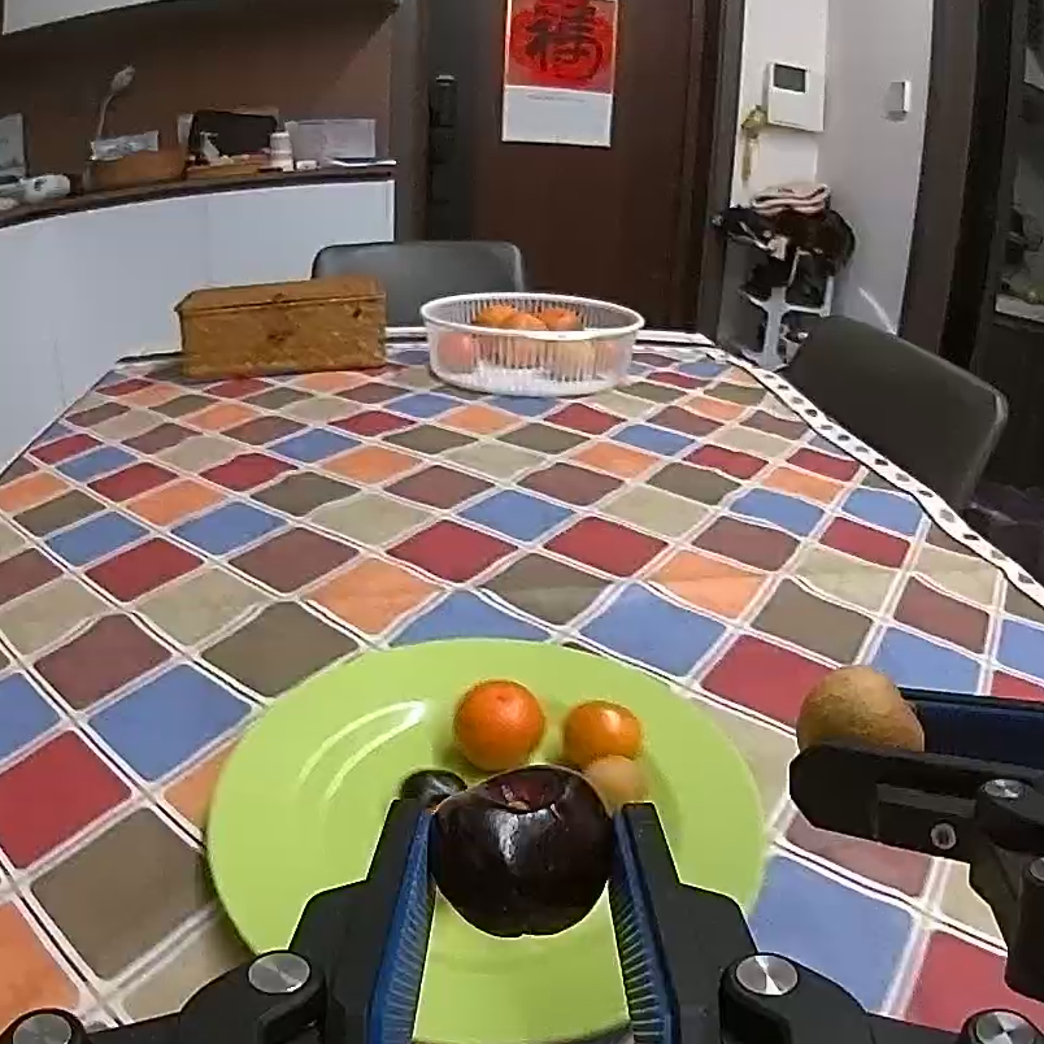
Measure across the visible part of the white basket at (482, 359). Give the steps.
Actual span ≈ 22.9 cm
Opposite edges: (428, 341), (633, 347)
Span in the image = √((633 − 428)² + (347 − 341)²) = 205 px
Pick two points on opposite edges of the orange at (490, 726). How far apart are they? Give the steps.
Actual span ≈ 3.8 cm
Opposite edges: (453, 726), (543, 726)
Span in the image = 543 − 453 = 90 px
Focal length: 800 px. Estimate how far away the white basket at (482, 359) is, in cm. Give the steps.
Distance = focal length × actual span ÷ span in the image = 800 × 22.9 ÷ 205 = 89.4 cm
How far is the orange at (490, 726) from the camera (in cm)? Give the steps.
Distance = focal length × actual span ÷ span in the image = 800 × 3.8 ÷ 90 = 33.8 cm
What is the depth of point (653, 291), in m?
2.388
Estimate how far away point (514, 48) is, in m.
1.918
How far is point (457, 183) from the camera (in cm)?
212.0
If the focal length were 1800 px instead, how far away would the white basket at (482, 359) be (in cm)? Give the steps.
Distance = focal length × actual span ÷ span in the image = 1800 × 22.9 ÷ 205 = 201.1 cm
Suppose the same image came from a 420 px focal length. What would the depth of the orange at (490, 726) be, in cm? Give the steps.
Distance = focal length × actual span ÷ span in the image = 420 × 3.8 ÷ 90 = 17.7 cm
